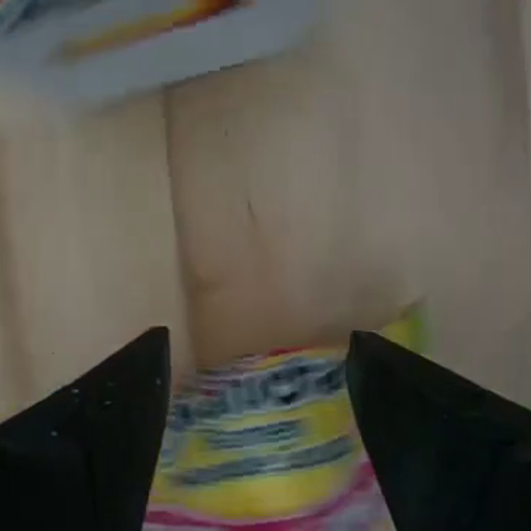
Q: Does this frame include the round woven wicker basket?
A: No.
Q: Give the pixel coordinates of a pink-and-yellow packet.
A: (263,441)
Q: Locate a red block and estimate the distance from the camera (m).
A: No red block in this image.
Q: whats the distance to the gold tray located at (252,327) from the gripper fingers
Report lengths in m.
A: Gold tray not visible.
